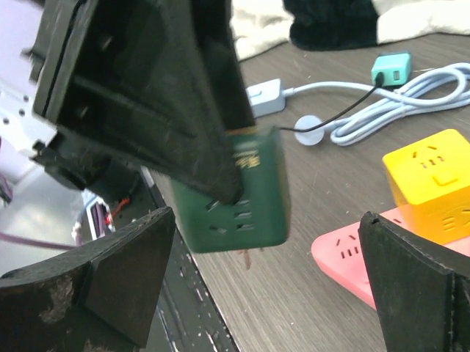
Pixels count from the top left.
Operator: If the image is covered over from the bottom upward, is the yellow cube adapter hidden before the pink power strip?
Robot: no
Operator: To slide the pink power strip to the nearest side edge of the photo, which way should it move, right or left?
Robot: right
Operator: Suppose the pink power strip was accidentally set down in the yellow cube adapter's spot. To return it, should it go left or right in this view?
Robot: left
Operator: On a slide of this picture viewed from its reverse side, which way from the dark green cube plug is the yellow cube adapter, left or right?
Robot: left
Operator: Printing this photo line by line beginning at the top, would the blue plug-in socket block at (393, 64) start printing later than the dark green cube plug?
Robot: no
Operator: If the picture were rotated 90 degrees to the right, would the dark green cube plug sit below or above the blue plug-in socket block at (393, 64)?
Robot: above
